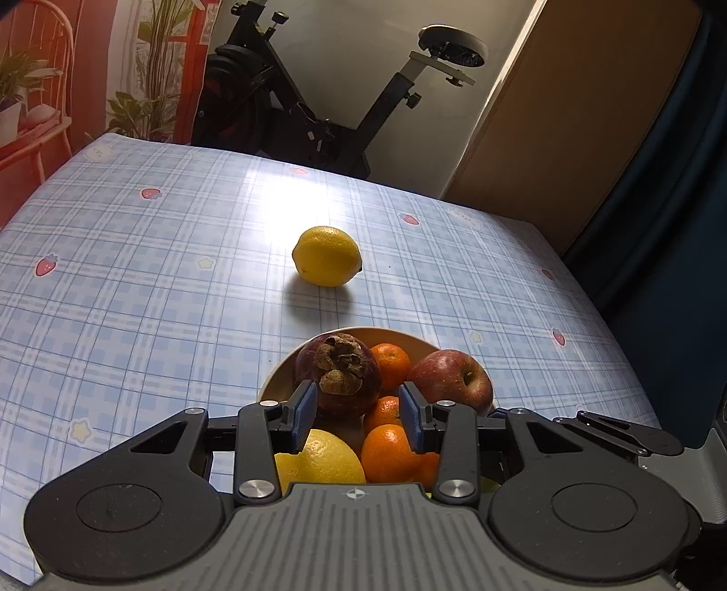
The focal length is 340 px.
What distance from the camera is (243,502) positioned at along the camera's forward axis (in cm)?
5.4

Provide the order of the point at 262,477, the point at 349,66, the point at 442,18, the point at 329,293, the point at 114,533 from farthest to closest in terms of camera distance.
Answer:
the point at 349,66, the point at 442,18, the point at 329,293, the point at 262,477, the point at 114,533

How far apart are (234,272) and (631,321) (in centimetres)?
64.2

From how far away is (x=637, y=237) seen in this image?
0.50m

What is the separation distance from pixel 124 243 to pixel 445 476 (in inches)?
13.11

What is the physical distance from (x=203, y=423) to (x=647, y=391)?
64.4cm

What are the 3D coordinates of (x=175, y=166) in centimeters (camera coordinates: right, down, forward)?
(-24.7, -18.7, 38.0)

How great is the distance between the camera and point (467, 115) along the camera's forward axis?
3.191ft

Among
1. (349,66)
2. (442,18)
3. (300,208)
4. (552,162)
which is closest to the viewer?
(300,208)

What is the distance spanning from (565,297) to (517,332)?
0.628 ft

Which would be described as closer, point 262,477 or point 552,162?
point 262,477

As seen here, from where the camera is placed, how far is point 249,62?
838 millimetres

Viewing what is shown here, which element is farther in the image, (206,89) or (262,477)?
(206,89)

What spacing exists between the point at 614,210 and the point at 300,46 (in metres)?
1.21

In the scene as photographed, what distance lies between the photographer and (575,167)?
0.54 m

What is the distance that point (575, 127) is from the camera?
0.49m

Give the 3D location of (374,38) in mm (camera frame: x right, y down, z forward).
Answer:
(53, -1004, 989)

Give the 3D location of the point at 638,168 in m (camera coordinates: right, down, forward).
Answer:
(0.558, -0.275, 0.468)

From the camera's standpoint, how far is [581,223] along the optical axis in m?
0.61

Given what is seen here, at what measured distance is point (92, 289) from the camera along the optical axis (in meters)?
0.22

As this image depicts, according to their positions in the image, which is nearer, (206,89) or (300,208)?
(300,208)

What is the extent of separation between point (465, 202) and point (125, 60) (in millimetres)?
879

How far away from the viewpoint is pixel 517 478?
0.06 meters
